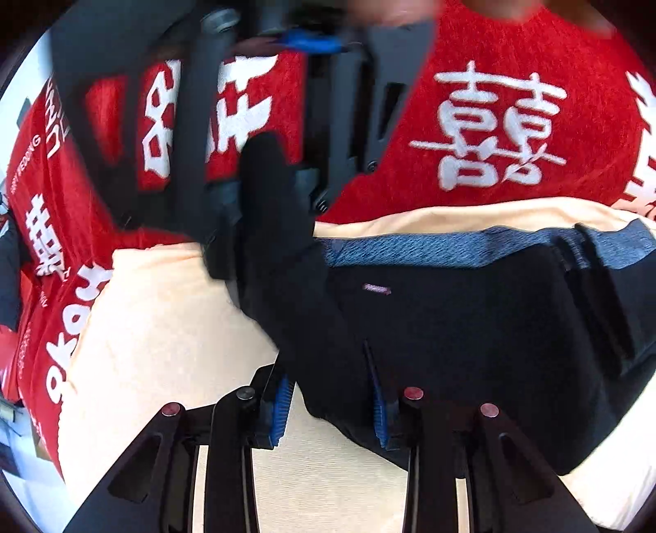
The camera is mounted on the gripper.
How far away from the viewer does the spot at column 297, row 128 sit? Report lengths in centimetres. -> Roughly 18.7 centimetres.
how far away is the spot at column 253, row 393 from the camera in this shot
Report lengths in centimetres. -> It's about 7.8 centimetres away.
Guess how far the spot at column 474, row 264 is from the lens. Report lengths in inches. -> Close to 8.2 inches.
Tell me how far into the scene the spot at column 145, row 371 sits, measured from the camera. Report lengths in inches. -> Somewhere near 7.5 inches.
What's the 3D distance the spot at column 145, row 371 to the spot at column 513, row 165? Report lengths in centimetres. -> Best guess: 41.4 centimetres.
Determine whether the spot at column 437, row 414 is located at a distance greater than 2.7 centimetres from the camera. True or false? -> True.
